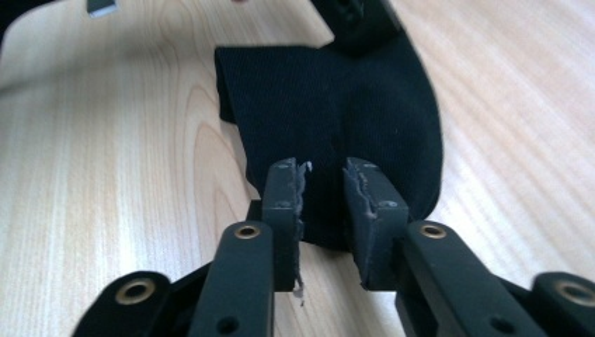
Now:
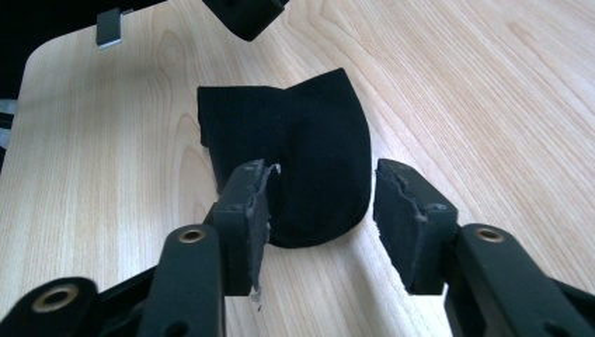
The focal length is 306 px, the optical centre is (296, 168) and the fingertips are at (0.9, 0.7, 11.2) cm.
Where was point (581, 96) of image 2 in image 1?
out of view
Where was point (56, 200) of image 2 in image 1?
[42, 190]
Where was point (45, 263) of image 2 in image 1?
[28, 268]
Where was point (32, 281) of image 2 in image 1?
[12, 291]
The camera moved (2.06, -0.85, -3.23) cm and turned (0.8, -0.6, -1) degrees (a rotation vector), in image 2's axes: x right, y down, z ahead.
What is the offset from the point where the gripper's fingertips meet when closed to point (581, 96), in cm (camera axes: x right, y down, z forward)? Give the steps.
Match in image 1: out of view, so can't triangulate
Depth ~ 16.5 cm
Right of the camera = (x - centre x) * depth / focal length = (581 - 296) * 16.5 / 306 = 15.4 cm
Down from the camera = (y - centre y) * depth / focal length = (96 - 168) * 16.5 / 306 = -3.9 cm
From the fingertips = (right, down, depth) - fingertips = (15.4, -3.9, 16.5) - (0.9, 0.7, 11.2) = (14.5, -4.6, 5.3) cm
Between the fingers? no
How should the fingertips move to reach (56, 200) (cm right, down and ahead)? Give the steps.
Match in image 1: (42, 190)
Lens distortion: small
With the camera's turn undone = (42, 190) rotated by (-0.8, 0.6, 1) degrees = (47, 190)
Disparity in y = 190 - 200 = -10 px
Pixels from centre = 190 - 168 = 22 px
Depth = (focal length * move down - pixels from centre * move ahead) / disparity = (306 * (-0.85) - 22 * (-3.23)) / (-10) = (-260.1 - (-71.06)) / (-10) = -189.04 / (-10) = 18.9 cm
Right of the camera ~ -15.0 cm
Down from the camera ~ 2.0 cm
From the fingertips = (right, down, depth) - fingertips = (-15.0, 2.0, 18.9) - (0.9, 0.7, 11.2) = (-15.9, 1.3, 7.7) cm
Between the fingers? no
